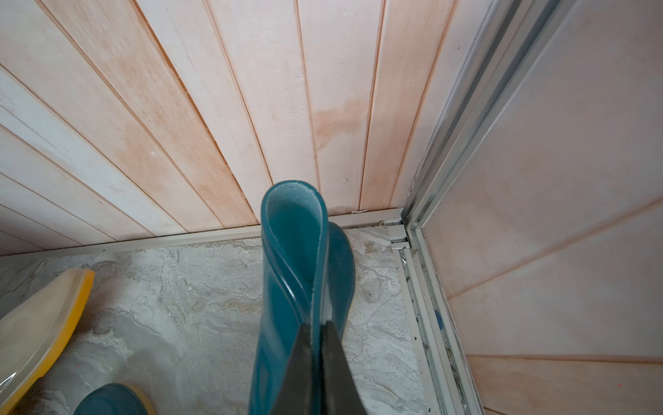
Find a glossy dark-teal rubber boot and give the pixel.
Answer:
[294, 251]

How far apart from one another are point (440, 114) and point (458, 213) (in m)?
0.130

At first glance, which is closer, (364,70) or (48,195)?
(364,70)

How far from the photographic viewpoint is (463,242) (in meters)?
0.305

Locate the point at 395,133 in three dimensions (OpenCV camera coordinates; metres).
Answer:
(0.088, -0.075, 0.262)

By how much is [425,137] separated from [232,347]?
1.175ft

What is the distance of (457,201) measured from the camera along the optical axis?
11.88 inches

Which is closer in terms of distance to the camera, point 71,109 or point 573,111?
point 573,111

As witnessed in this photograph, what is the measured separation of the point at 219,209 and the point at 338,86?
265 mm

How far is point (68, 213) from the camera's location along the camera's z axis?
14.98 inches

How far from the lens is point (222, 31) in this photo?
0.185 metres

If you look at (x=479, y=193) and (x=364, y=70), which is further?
(x=479, y=193)

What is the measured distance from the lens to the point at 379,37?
18.7 centimetres

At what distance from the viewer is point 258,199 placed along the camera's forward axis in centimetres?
35.7

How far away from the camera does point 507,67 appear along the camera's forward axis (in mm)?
181

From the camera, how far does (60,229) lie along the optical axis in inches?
16.21

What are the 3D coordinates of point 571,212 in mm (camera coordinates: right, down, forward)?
(188, 6, 171)

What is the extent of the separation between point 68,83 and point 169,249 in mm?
259
